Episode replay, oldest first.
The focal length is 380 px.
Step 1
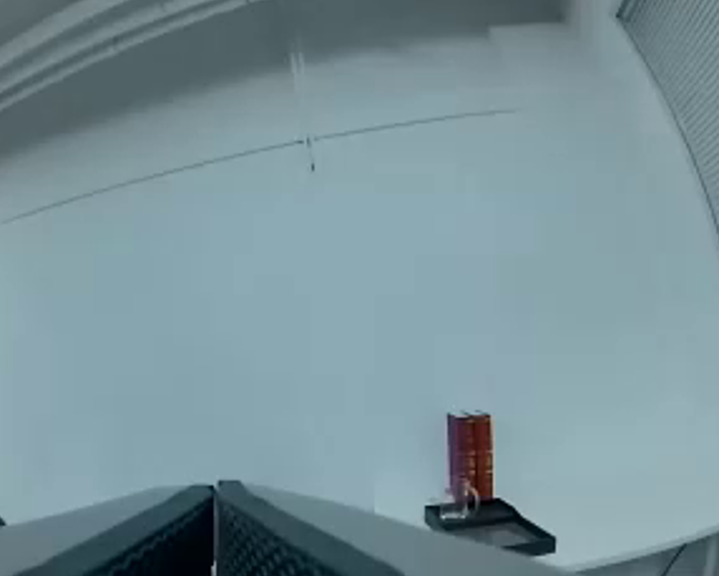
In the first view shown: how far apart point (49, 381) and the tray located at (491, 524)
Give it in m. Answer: approx 1.77 metres
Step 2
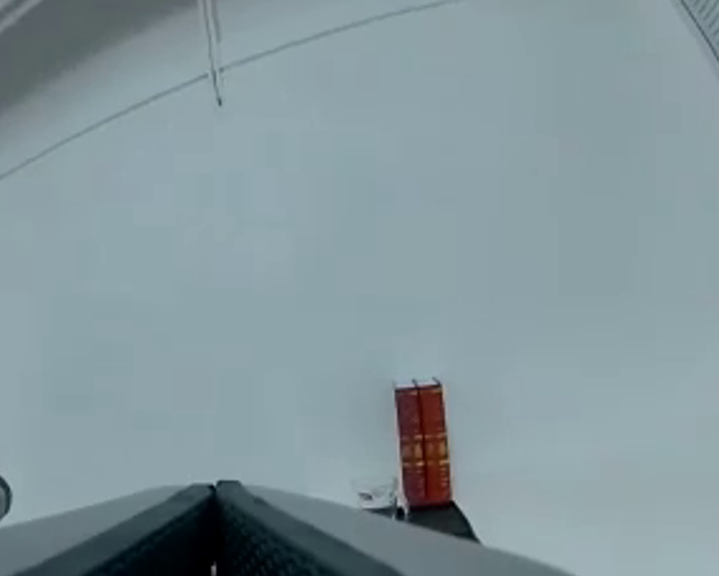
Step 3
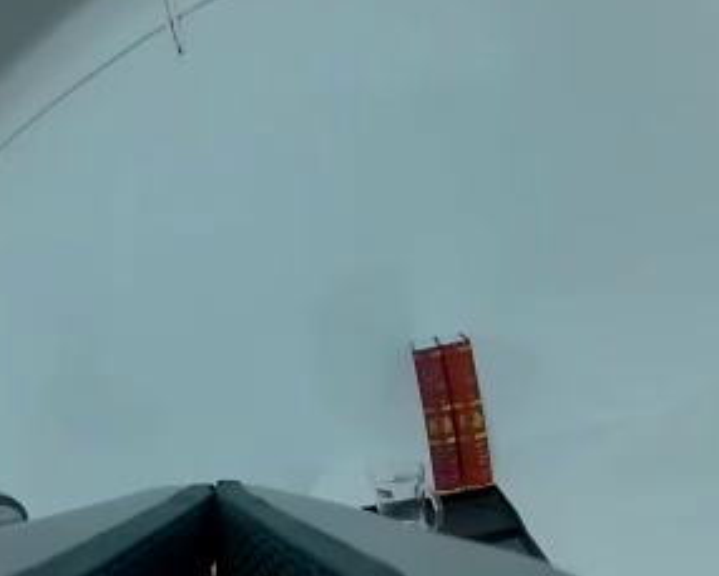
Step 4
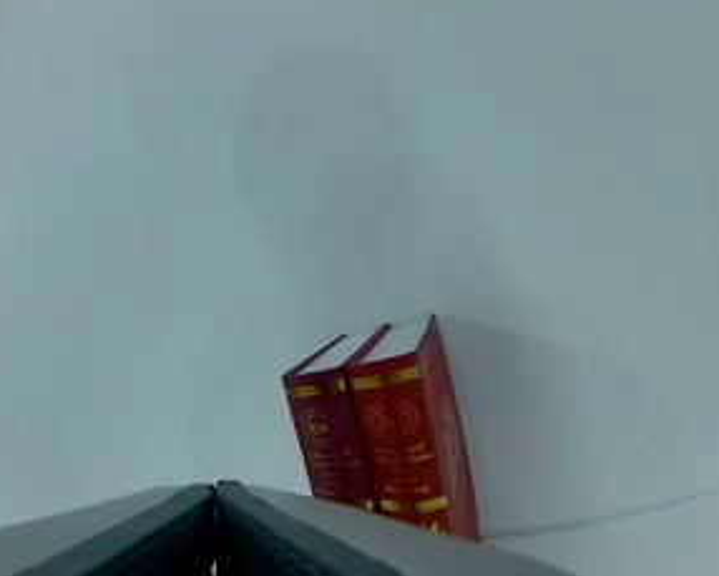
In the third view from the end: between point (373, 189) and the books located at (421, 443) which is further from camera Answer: Point (373, 189) sits farther back.
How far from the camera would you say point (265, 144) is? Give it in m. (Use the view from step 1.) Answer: It's roughly 1.54 metres from the lens.
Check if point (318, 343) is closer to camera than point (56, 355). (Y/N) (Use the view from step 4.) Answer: Y
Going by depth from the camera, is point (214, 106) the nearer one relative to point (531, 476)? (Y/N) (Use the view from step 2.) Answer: N
